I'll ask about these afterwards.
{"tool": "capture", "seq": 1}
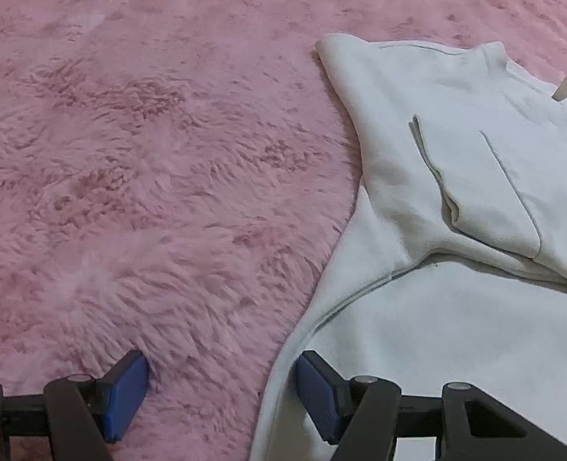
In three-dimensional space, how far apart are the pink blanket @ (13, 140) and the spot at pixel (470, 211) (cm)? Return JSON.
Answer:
{"value_cm": 25.0}
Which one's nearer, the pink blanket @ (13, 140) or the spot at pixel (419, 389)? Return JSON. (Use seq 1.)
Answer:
{"value": "spot at pixel (419, 389)"}
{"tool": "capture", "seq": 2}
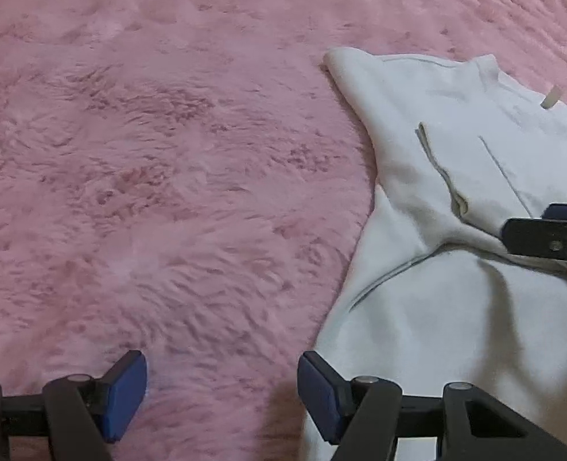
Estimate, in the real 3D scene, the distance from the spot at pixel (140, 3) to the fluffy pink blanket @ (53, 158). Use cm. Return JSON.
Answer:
{"value_cm": 25.6}
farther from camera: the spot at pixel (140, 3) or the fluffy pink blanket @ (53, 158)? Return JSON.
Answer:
{"value": "spot at pixel (140, 3)"}
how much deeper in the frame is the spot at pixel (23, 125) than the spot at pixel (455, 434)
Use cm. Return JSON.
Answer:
{"value_cm": 15.4}
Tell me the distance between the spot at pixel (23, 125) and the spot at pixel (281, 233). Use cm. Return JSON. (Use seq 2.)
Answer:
{"value_cm": 17.3}
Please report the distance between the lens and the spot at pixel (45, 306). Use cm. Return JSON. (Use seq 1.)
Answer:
{"value_cm": 14.7}
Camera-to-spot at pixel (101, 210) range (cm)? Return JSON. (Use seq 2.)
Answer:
{"value_cm": 19.6}
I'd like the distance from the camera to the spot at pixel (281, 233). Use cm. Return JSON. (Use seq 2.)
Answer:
{"value_cm": 21.0}
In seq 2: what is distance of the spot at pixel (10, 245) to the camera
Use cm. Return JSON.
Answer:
{"value_cm": 17.0}
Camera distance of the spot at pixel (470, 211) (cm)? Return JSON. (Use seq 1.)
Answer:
{"value_cm": 21.0}
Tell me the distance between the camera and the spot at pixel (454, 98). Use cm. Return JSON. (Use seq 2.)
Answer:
{"value_cm": 35.7}
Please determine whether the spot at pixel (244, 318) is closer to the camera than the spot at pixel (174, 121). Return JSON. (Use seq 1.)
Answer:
{"value": true}
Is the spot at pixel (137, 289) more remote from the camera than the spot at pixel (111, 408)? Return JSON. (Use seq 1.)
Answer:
{"value": true}
